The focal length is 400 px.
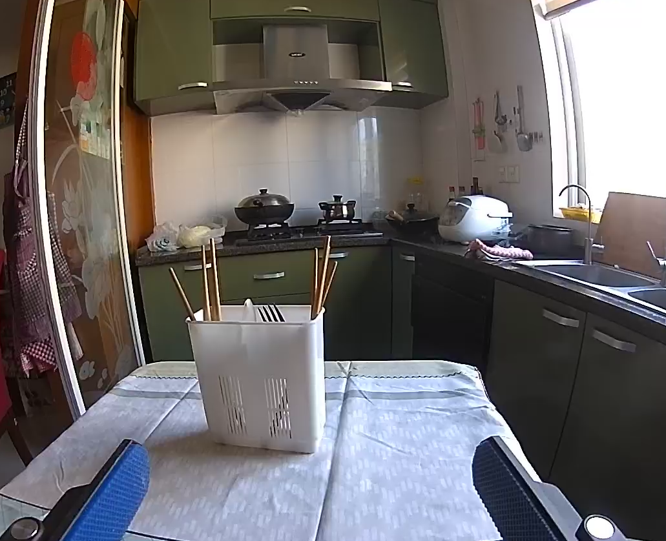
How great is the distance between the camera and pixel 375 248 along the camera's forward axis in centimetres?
203.3

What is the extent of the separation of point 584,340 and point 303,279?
1407 mm

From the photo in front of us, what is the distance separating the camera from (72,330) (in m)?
1.028

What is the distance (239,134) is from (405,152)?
1.085 m

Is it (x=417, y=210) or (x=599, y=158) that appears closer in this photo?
(x=599, y=158)

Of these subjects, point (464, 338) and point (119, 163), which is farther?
point (119, 163)

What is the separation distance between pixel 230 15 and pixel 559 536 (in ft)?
7.842

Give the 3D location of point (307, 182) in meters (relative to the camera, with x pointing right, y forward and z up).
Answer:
(-0.152, 2.464, 0.557)

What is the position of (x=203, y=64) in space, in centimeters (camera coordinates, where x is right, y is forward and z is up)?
(-65.5, 185.1, 112.9)

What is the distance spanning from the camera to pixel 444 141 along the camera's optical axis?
2355 millimetres

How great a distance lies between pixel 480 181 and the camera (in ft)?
6.885

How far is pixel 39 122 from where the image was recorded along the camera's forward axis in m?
0.814

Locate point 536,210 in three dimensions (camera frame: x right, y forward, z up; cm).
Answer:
(95.5, 169.5, 31.5)

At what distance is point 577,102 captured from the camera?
147.8cm

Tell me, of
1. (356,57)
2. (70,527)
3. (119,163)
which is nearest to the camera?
(70,527)

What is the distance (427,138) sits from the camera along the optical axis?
251.0 centimetres

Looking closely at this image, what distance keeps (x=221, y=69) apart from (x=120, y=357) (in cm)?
179.8

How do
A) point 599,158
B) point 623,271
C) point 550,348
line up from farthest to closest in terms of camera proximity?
point 599,158
point 623,271
point 550,348

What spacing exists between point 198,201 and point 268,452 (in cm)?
214.8

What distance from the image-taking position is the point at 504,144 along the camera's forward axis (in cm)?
187.0

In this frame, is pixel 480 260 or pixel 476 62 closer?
pixel 480 260

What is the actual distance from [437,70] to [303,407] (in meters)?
2.319

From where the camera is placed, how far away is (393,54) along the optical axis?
2.073 metres
